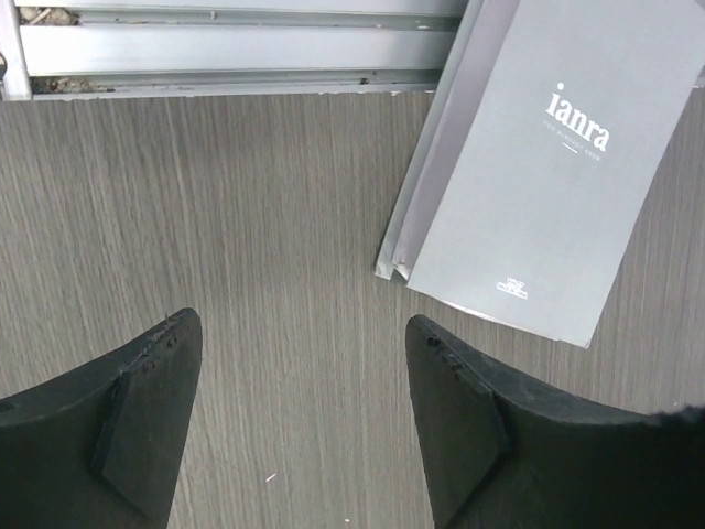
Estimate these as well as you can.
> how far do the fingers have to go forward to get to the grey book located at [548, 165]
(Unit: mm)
135 millimeters
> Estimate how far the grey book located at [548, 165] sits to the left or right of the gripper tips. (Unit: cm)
right by 13.9 centimeters
